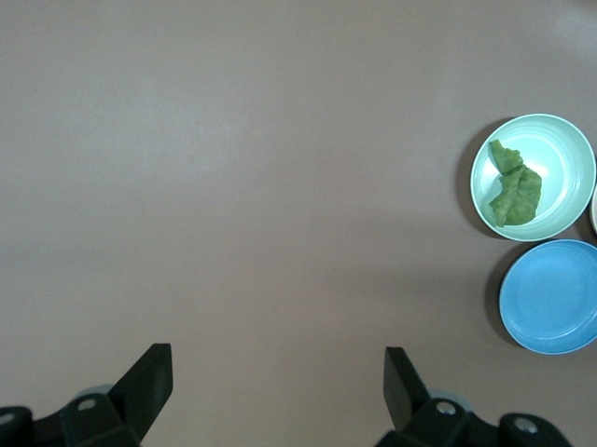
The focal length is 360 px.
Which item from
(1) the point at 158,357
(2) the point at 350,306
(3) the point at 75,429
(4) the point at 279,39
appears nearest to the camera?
(3) the point at 75,429

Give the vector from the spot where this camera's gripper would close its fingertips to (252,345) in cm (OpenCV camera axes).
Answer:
(-7.3, 13.8, 45.0)

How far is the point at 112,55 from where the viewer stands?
0.544 meters

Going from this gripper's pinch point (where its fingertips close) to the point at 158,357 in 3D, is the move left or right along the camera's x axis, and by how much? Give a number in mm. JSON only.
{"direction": "left", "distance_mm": 44}

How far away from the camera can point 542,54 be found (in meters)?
0.557

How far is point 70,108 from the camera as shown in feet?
1.815

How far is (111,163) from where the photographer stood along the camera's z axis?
56.7 centimetres

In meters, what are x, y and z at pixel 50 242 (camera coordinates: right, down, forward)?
(-0.407, 0.025, 0.582)

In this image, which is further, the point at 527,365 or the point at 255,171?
the point at 527,365

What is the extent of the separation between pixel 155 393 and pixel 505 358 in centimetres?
66.3

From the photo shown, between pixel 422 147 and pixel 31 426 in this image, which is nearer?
pixel 31 426

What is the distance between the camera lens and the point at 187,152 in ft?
1.860

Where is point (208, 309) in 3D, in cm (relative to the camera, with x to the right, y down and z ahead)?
(-15.5, 13.8, 60.4)

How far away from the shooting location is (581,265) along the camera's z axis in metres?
0.597

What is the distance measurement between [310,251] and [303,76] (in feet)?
0.903

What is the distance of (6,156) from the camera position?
22.11 inches

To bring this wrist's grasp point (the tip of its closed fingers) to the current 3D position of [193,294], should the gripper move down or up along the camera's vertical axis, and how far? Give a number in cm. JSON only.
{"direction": "down", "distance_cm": 5.0}

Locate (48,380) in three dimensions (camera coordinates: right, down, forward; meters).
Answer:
(-0.435, 0.263, 0.616)

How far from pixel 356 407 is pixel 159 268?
0.416m

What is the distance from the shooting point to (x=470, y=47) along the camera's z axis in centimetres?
55.3

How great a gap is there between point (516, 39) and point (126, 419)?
68.3 centimetres

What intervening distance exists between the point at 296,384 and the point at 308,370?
3.3 cm

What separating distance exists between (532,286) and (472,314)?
10.8 centimetres

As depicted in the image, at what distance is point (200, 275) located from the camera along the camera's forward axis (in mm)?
595

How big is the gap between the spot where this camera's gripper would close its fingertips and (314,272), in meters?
0.436

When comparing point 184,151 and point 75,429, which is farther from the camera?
point 184,151

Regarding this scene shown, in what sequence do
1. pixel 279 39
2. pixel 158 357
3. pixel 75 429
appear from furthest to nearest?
pixel 279 39 > pixel 158 357 > pixel 75 429
